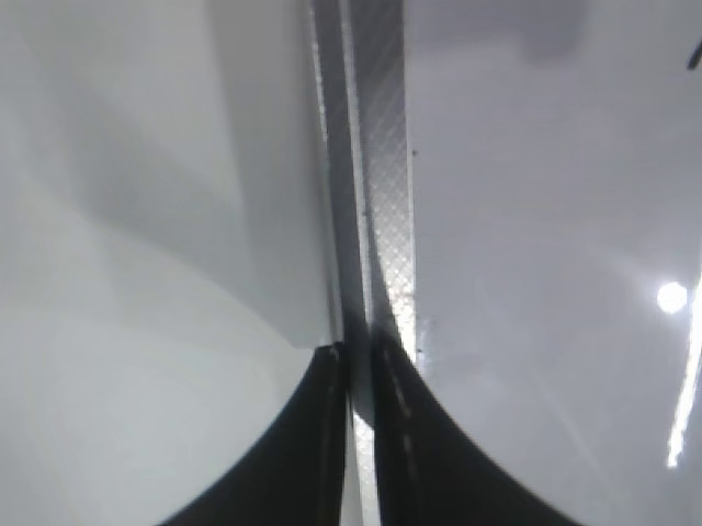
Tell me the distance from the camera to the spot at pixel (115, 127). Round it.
0.13 metres
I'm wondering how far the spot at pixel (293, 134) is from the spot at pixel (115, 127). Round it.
0.04 metres
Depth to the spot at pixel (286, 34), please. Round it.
0.13 metres
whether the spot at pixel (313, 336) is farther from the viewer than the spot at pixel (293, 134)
yes
